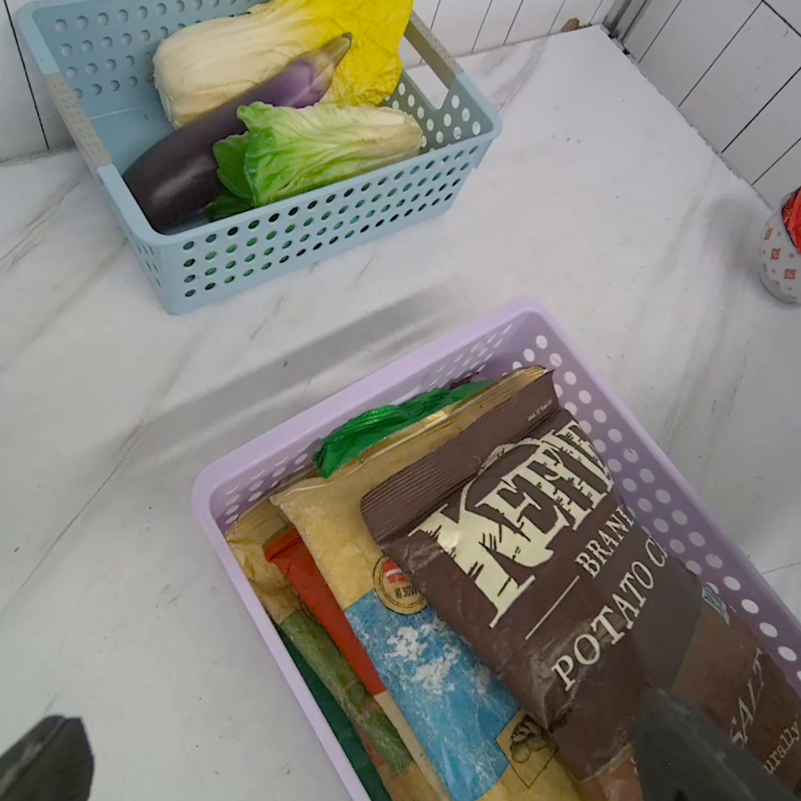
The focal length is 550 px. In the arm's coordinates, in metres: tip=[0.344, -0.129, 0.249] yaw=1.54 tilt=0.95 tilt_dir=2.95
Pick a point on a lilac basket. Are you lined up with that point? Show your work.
Lilac basket: pixel (220, 492)
Spot straight below the gripper: (238, 724)
Offset right in the picture ≈ -0.021 m
Offset up in the picture ≈ 0.097 m
Picture right, in the arm's axes = (cos(yaw), sin(yaw)) = (cos(1.54), sin(1.54)) = (0.031, 1.000)
Picture up, in the arm's axes = (-sin(yaw), cos(yaw)) = (-1.000, 0.031)
Move = offset right * picture right + offset up * picture up = -0.021 * (0.031, 1.000) + 0.097 * (-1.000, 0.031) = (-0.098, -0.018) m
Target = tip + move = (0.344, -0.129) + (-0.098, -0.018) = (0.246, -0.147) m
Distance to move = sqrt((-0.098)^2 + (-0.018)^2) = 0.100 m
Lined up (within 0.02 m)? 0.100 >= 0.02, so no
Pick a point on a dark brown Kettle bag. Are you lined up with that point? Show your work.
Dark brown Kettle bag: pixel (535, 577)
Spot straight below the gripper: (238, 724)
Offset right in the picture ≈ 0.116 m
Offset up in the picture ≈ 0.055 m
Picture right, in the arm's axes = (cos(yaw), sin(yaw)) = (cos(1.54), sin(1.54)) = (0.031, 1.000)
Picture up, in the arm's axes = (-sin(yaw), cos(yaw)) = (-1.000, 0.031)
Move = offset right * picture right + offset up * picture up = 0.116 * (0.031, 1.000) + 0.055 * (-1.000, 0.031) = (-0.051, 0.118) m
Target = tip + move = (0.344, -0.129) + (-0.051, 0.118) = (0.293, -0.011) m
Distance to move = sqrt((-0.051)^2 + 0.118^2) = 0.129 m
Lined up (within 0.02 m)? 0.129 >= 0.02, so no
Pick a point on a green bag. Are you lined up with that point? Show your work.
Green bag: pixel (393, 425)
Spot straight below the gripper: (238, 724)
Offset right in the picture ≈ 0.075 m
Offset up in the picture ≈ 0.148 m
Picture right, in the arm's axes = (cos(yaw), sin(yaw)) = (cos(1.54), sin(1.54)) = (0.031, 1.000)
Picture up, in the arm's axes = (-sin(yaw), cos(yaw)) = (-1.000, 0.031)
Move = offset right * picture right + offset up * picture up = 0.075 * (0.031, 1.000) + 0.148 * (-1.000, 0.031) = (-0.146, 0.080) m
Target = tip + move = (0.344, -0.129) + (-0.146, 0.080) = (0.198, -0.049) m
Distance to move = sqrt((-0.146)^2 + 0.080^2) = 0.166 m
Lined up (within 0.02 m)? 0.166 >= 0.02, so no
